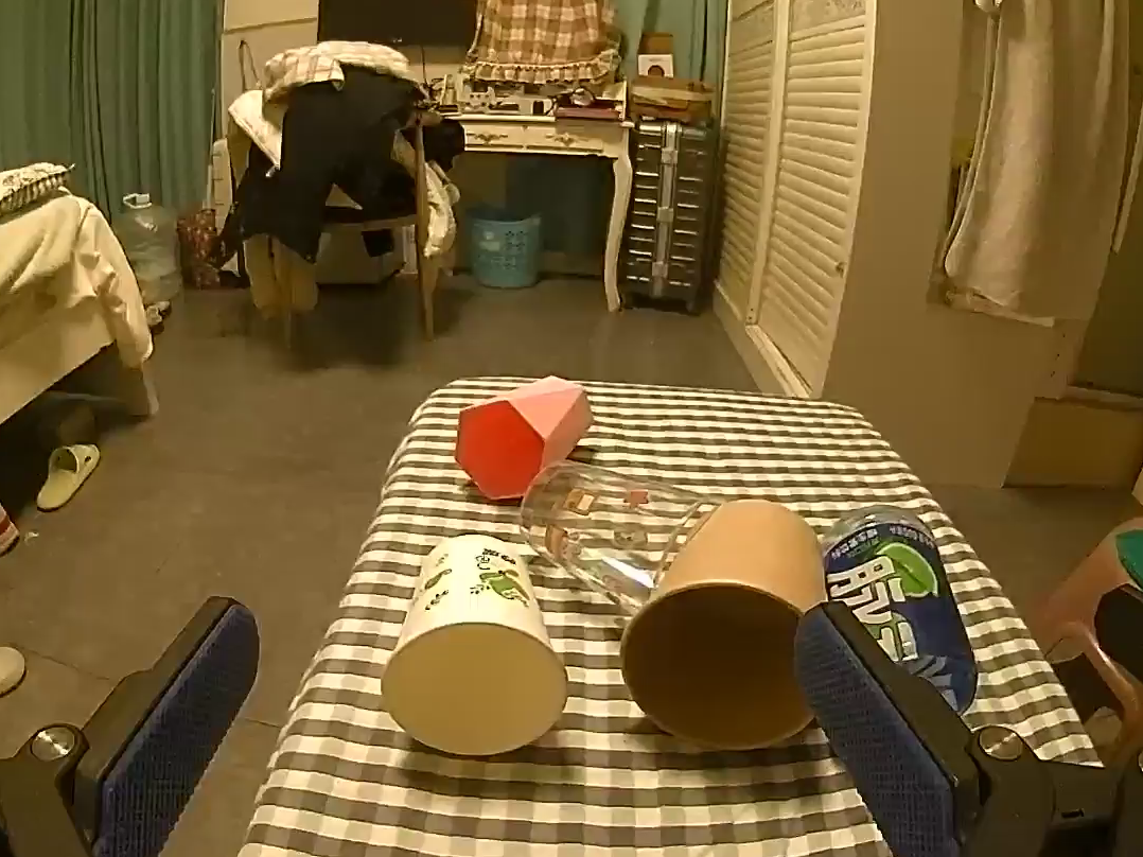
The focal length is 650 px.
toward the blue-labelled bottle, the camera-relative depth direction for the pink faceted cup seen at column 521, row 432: closer
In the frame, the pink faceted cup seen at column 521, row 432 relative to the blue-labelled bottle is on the left.
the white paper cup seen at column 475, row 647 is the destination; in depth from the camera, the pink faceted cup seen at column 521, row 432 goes closer
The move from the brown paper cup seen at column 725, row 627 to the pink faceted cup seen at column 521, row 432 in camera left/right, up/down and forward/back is 10 cm to the left, 9 cm up and 10 cm forward.
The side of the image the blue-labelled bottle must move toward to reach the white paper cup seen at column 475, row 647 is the left.
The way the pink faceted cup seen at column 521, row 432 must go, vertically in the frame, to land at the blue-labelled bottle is down.
